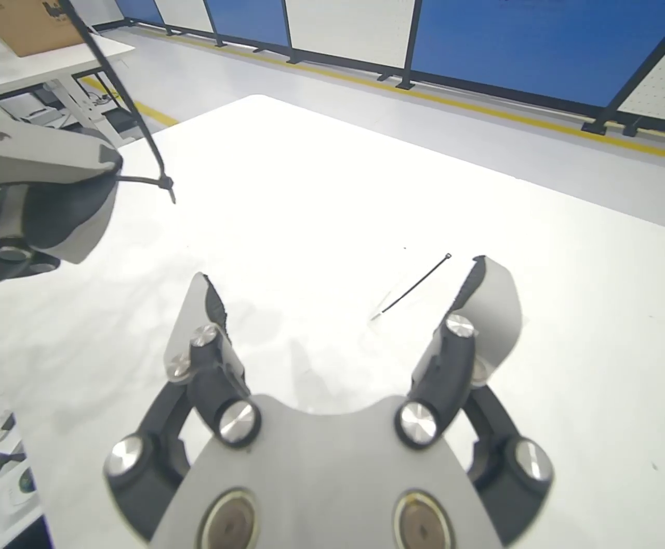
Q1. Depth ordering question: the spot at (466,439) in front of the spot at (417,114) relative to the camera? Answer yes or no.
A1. yes

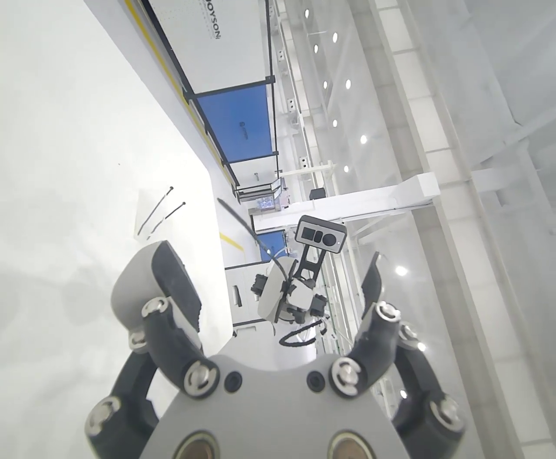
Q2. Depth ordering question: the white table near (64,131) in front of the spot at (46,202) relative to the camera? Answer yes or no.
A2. no

